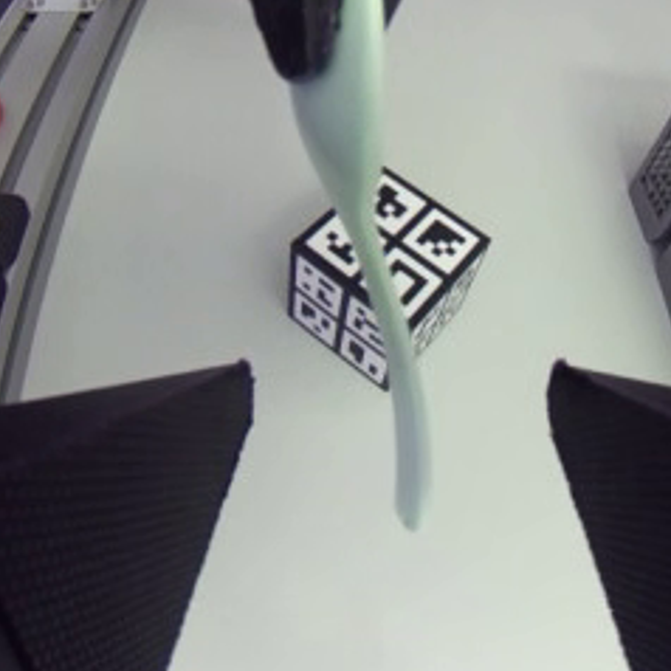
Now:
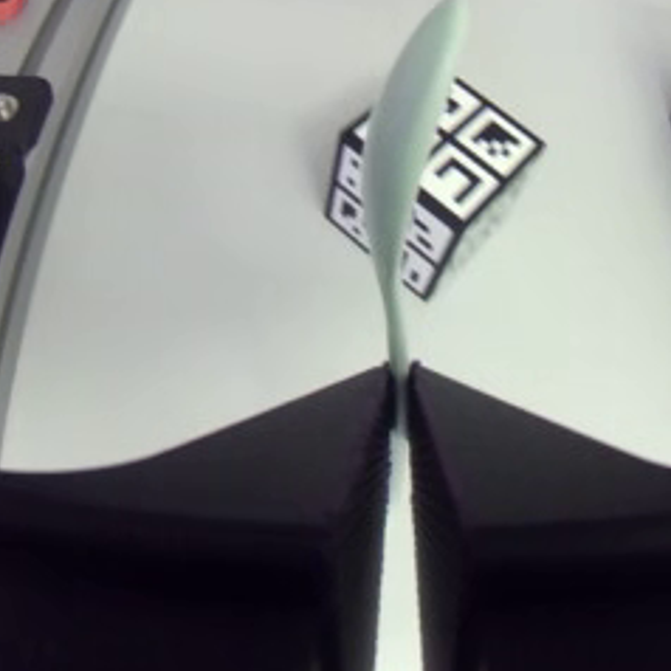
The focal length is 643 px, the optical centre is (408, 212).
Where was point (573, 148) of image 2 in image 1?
[525, 234]
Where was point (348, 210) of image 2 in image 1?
[307, 310]
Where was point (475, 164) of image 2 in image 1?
[419, 265]
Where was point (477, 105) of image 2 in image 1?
[423, 206]
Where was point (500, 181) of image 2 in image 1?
[444, 279]
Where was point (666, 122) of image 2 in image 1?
[624, 194]
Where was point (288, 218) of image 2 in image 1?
[252, 319]
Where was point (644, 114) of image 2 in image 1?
[600, 188]
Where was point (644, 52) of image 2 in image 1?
[601, 124]
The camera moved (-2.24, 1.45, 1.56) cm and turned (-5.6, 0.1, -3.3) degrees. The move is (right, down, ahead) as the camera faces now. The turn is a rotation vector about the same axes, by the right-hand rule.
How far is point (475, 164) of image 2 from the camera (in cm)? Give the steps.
Same point in image 1: (419, 265)
Lens distortion: small
Without the rotation = (419, 265) rotated by (5.6, -0.1, 3.3) degrees = (417, 203)
Disparity in x = 417 - 475 = -58 px
Pixels from centre = 417 - 408 = 9 px
Depth = (focal length * move right - pixels from centre * move ahead) / disparity = (643 * (-2.24) - 9 * 1.56) / (-58) = (-1440.32 - 14.04) / (-58) = -1454.36 / (-58) = 25.1 cm
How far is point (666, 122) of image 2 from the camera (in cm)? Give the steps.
Same point in image 1: (624, 194)
Lens distortion: too large to triangulate
Depth ~ 37.4 cm
